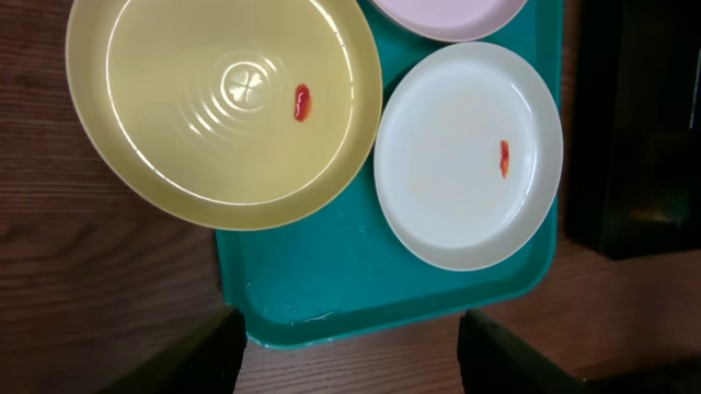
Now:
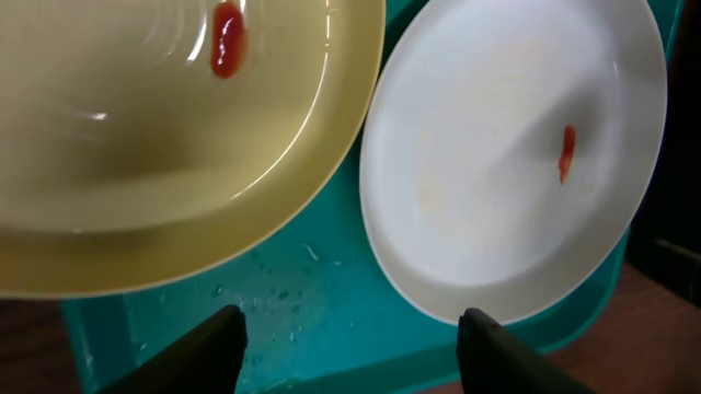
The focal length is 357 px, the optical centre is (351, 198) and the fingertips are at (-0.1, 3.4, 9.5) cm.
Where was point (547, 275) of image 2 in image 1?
[503, 239]
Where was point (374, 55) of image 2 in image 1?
[377, 106]
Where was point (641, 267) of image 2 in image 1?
[571, 237]
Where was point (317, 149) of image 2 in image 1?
[348, 158]
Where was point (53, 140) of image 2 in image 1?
[225, 160]
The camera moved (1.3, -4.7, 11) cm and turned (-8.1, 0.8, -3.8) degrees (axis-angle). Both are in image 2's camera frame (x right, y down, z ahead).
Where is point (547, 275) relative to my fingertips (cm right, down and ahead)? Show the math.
Same point in image 1: (503, 239)
Lens distortion: small
With the camera's turn undone = (503, 239) rotated by (8.1, -0.8, 3.8) degrees = (495, 198)
Shift in y = 198 - 275 = -77 px
Pixels from centre = 198 - 198 = 0 px
Depth = (focal length * move down - pixels from centre * move ahead) / shift = (357 * (-4.7) - 0 * 11) / (-77) = (-1677.9 - 0) / (-77) = -1677.9 / (-77) = 21.8 cm
Right of the camera = (x - centre x) * depth / focal length = (547 - 351) * 21.8 / 357 = 12.0 cm
Down from the camera = (y - centre y) * depth / focal length = (275 - 198) * 21.8 / 357 = 4.7 cm
From the fingertips = (right, down, depth) - fingertips = (12.0, 4.7, 21.8) - (-0.1, 3.4, 9.5) = (12.1, 1.3, 12.3) cm
Between the fingers? no
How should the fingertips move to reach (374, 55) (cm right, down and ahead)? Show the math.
Same point in image 1: (377, 106)
Lens distortion: small
With the camera's turn undone = (377, 106) rotated by (8.1, -0.8, 3.8) degrees = (381, 52)
Shift in x = 381 - 374 = 7 px, too small to triangulate
Depth ~ 13.5 cm
Right of the camera = (x - centre x) * depth / focal length = (374 - 351) * 13.5 / 357 = 0.9 cm
Down from the camera = (y - centre y) * depth / focal length = (55 - 198) * 13.5 / 357 = -5.4 cm
From the fingertips = (right, down, depth) - fingertips = (0.9, -5.4, 13.5) - (-0.1, 3.4, 9.5) = (1.0, -8.8, 4.0) cm
Between the fingers? no
